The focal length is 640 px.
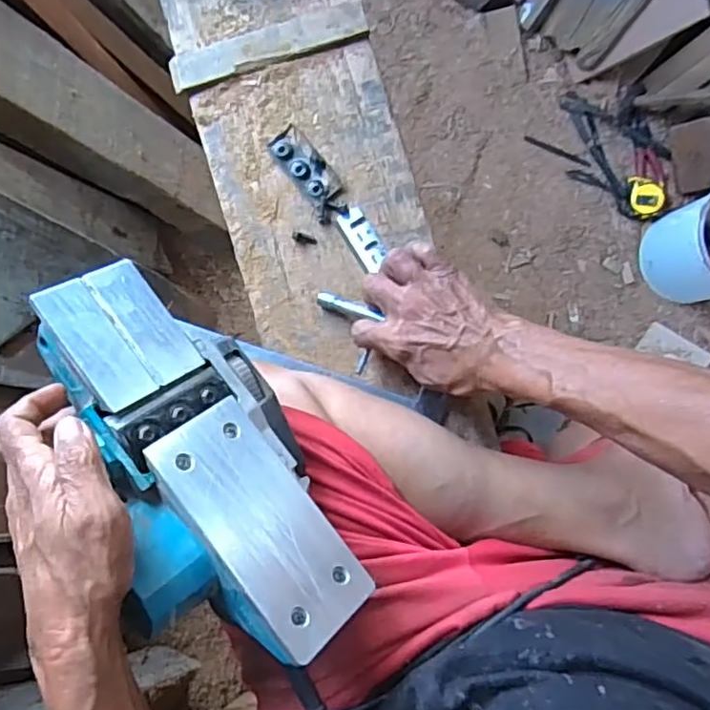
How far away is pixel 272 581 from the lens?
14.88 inches

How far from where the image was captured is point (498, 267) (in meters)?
1.26

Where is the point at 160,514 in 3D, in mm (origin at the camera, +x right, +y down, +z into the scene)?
(-119, 98, 378)

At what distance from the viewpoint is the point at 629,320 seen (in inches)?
49.47

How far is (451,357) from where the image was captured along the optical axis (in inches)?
20.46

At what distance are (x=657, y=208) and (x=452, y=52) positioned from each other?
1.531ft

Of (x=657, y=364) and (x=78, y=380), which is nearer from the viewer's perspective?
(x=78, y=380)

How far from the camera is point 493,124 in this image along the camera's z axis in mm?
1247

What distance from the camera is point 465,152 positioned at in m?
1.24

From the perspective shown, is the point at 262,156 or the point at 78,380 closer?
the point at 78,380

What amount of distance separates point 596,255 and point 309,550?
3.380 ft

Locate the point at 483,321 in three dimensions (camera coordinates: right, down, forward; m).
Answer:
(0.099, -0.026, 0.519)

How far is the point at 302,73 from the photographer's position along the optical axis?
2.105 ft

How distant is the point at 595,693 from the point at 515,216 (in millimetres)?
988

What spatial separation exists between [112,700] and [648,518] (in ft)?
1.49

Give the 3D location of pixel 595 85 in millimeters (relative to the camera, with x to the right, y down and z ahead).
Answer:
(433, -492, 1248)

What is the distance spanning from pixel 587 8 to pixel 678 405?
3.379 feet

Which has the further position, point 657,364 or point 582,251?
point 582,251

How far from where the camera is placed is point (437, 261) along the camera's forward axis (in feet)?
1.77

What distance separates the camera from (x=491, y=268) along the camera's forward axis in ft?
4.12

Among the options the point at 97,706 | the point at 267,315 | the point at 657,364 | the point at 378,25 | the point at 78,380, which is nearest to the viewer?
the point at 97,706

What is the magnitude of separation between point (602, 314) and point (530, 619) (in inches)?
35.67

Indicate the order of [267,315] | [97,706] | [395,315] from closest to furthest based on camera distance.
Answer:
[97,706], [395,315], [267,315]
